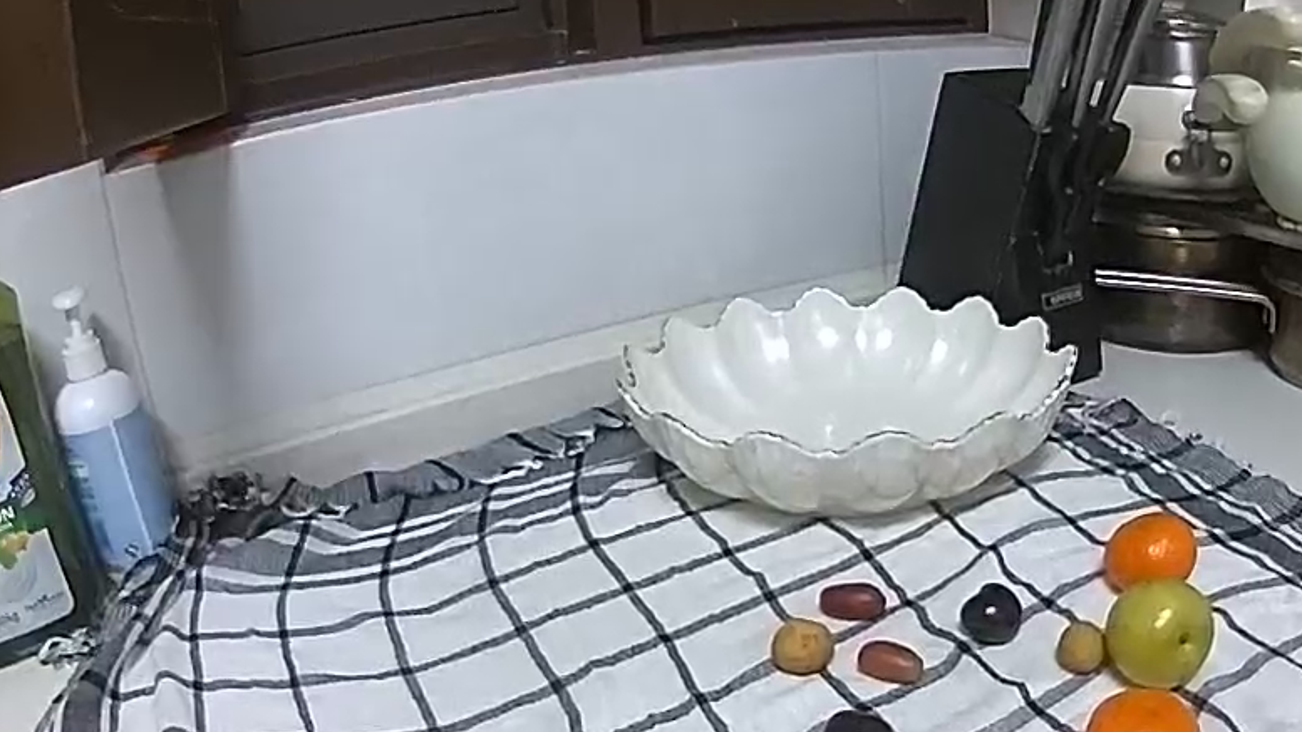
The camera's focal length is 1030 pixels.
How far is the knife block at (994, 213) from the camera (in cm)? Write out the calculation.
Actual size ≈ 13.7 cm
Edges: (915, 199), (1093, 232)
Size in pixels = √((1093 − 915)² + (232 − 199)²) = 181 px
Depth = focal length × actual size / size in pixels = 1030 × 13.7 / 181 = 78.0 cm
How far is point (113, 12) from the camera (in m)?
0.327
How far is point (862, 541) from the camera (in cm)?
56.3
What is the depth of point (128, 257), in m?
0.540
